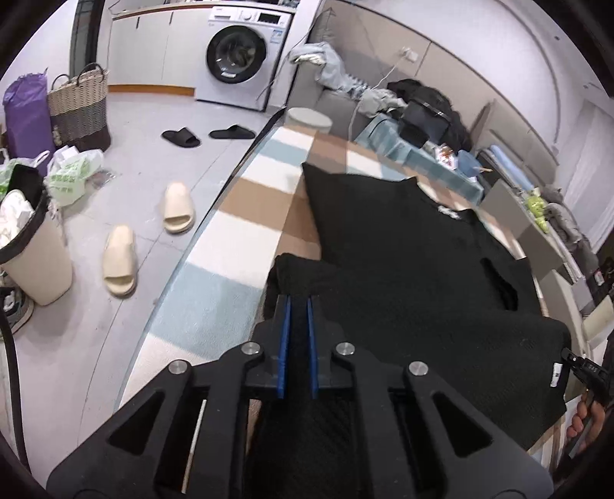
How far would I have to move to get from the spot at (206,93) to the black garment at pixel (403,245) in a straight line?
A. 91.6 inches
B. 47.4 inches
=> A. 91.6 inches
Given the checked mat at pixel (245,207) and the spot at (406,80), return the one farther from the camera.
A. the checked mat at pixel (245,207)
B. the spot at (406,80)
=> B. the spot at (406,80)
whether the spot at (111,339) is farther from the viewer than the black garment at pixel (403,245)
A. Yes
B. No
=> A. Yes
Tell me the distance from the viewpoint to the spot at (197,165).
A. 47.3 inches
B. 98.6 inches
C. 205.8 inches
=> A. 47.3 inches
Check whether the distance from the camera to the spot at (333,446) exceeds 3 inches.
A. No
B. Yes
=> B. Yes
